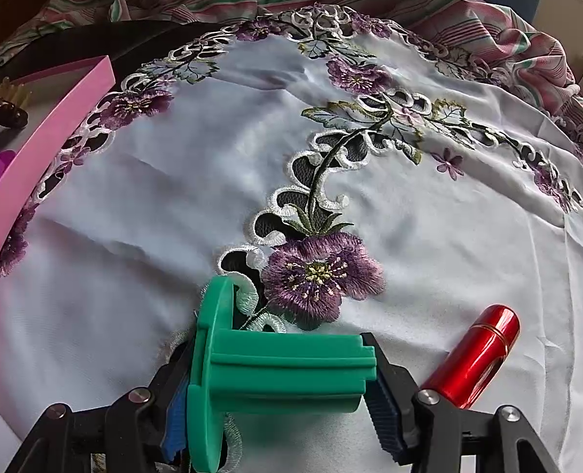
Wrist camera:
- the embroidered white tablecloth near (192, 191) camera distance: 16 centimetres
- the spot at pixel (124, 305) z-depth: 12 centimetres
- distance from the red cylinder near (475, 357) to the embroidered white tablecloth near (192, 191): 16 centimetres
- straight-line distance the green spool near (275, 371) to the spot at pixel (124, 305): 8 centimetres
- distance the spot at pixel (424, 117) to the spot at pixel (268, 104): 14 centimetres
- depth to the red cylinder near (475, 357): 11 centimetres
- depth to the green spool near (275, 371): 9 centimetres
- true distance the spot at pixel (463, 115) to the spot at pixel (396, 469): 30 centimetres
